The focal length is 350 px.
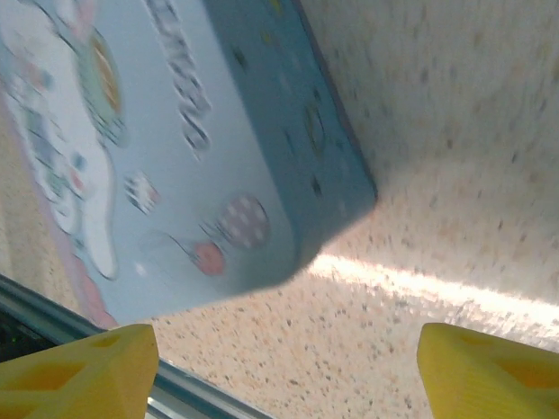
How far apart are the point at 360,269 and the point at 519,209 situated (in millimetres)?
69

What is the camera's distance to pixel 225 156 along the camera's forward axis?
0.097m

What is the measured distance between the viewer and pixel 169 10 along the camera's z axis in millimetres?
97

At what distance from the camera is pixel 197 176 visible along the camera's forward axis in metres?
0.104

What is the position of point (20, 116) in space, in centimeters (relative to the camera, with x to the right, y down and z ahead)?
(-11.4, -4.1, 15.5)

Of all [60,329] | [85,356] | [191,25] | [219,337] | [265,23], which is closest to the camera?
[85,356]

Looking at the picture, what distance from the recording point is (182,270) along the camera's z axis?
0.382ft

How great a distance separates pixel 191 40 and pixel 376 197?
97 millimetres

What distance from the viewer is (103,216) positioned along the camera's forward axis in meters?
0.135

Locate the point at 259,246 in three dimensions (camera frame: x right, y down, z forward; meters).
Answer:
(-0.005, 0.010, 0.097)

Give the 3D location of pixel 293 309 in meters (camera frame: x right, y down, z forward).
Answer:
(0.007, 0.054, 0.190)

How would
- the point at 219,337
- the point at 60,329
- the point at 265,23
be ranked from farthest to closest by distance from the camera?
the point at 60,329, the point at 219,337, the point at 265,23

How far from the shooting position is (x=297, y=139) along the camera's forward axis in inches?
4.24

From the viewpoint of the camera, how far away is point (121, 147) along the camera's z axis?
0.396ft

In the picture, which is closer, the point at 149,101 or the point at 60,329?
the point at 149,101

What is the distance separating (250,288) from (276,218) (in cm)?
2.4

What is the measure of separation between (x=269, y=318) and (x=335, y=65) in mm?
137

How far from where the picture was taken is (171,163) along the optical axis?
10.9cm

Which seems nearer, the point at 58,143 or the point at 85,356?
the point at 85,356

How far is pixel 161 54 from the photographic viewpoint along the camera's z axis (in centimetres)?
10.2

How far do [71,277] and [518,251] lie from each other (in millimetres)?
188

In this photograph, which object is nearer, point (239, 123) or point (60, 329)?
point (239, 123)

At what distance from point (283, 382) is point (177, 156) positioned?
157mm
